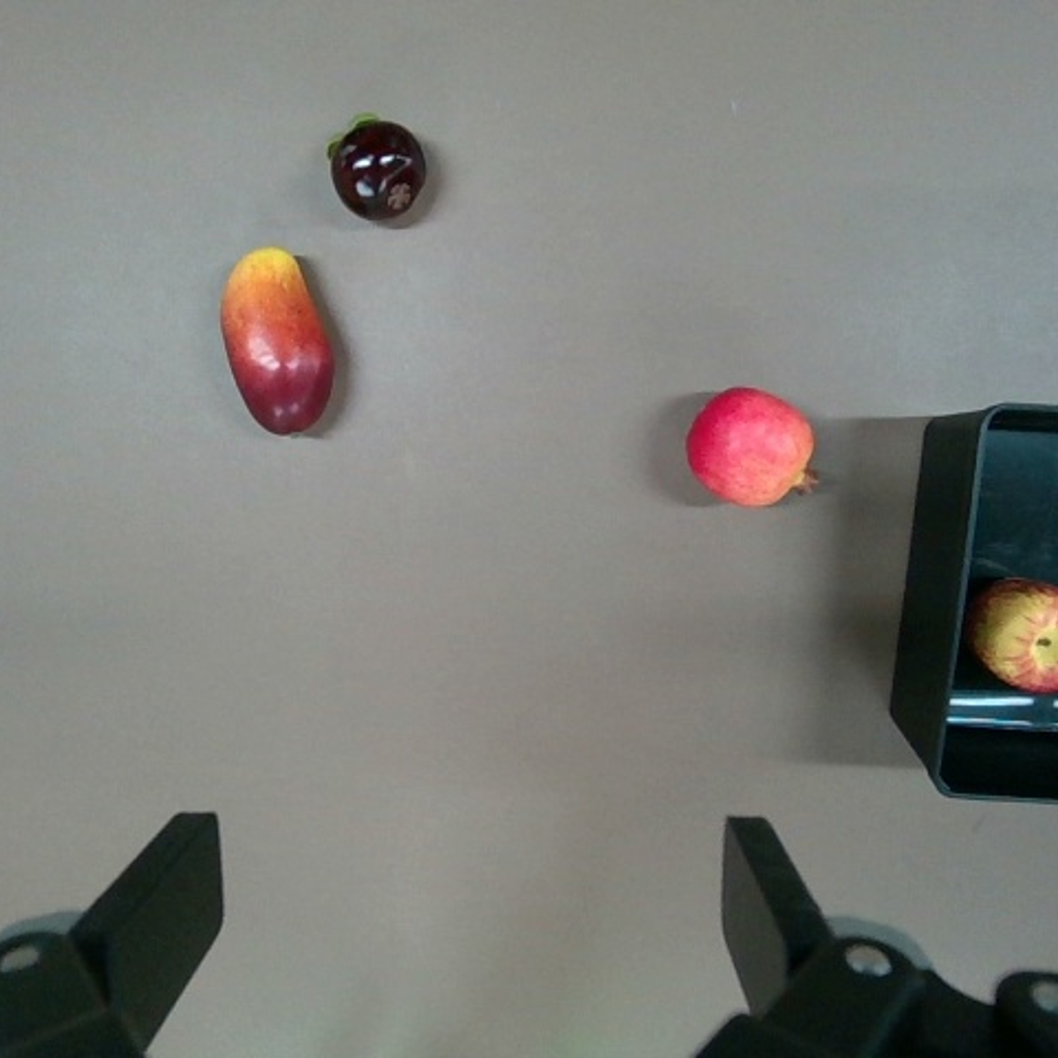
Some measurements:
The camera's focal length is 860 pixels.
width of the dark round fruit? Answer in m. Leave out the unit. 0.06
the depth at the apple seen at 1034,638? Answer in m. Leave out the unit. 0.54
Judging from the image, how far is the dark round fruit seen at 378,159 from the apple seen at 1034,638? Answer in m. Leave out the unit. 0.51
